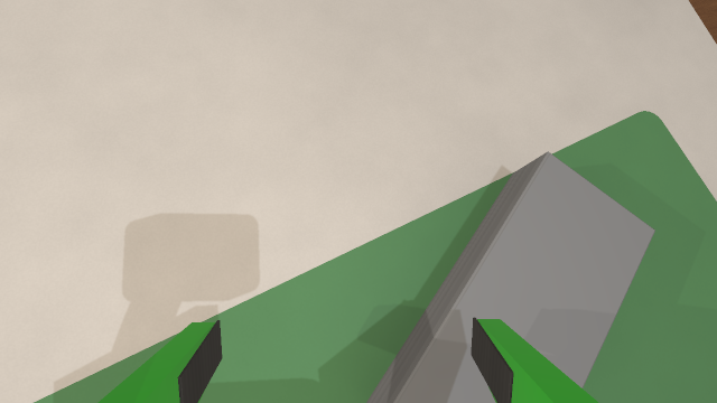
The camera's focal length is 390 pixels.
Q: What lateral offset do the fingertips have to make up to be aligned with the block?
A: right: 60 millimeters
B: left: 60 millimeters
A: A
Q: Which of these is nearer to the robot's fingertips: the spot at (614, 387) or the spot at (81, 286)?
A: the spot at (81, 286)
B: the spot at (614, 387)
A: A
Q: how far to strafe and how far to raise or lower to aim at the spot at (184, 112)
A: right: 64 millimeters, then down: 62 millimeters
B: left: 64 millimeters, then down: 62 millimeters
C: left: 64 millimeters, then up: 62 millimeters
D: right: 64 millimeters, then up: 62 millimeters
A: C
Q: From the hand camera, give the block's vertical offset from the gripper centerline. Report lengths in millimeters.
A: up: 7 millimeters
Q: For this image, determine the depth of the block.
A: 129 millimeters
B: 994 millimeters
C: 254 millimeters
D: 503 millimeters
A: A
